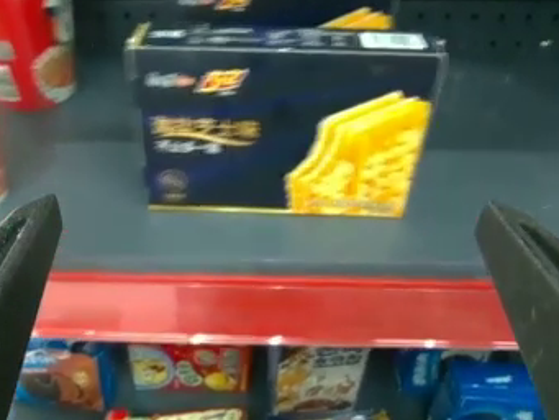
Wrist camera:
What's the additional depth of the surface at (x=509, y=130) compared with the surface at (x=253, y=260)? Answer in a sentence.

The depth of the surface at (x=509, y=130) exceeds that of the surface at (x=253, y=260) by 129 millimetres.

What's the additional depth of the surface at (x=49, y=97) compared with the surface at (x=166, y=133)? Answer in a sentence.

The depth of the surface at (x=49, y=97) exceeds that of the surface at (x=166, y=133) by 121 millimetres.

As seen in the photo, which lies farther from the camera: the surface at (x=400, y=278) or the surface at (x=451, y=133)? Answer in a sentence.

Between the surface at (x=400, y=278) and the surface at (x=451, y=133), the greater distance from the camera belongs to the surface at (x=451, y=133).

